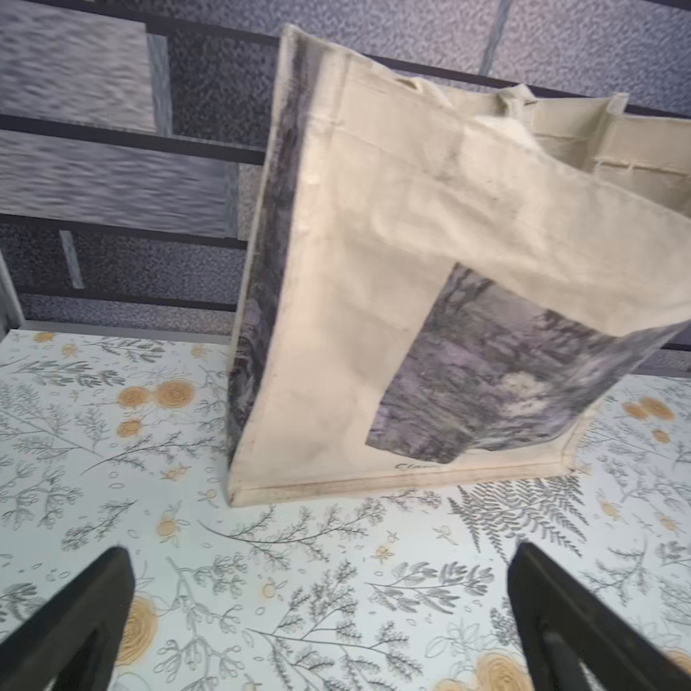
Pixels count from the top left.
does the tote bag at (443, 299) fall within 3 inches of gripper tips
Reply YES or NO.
NO.
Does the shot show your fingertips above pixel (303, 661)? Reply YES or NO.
YES.
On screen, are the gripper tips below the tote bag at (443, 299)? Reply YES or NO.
YES.
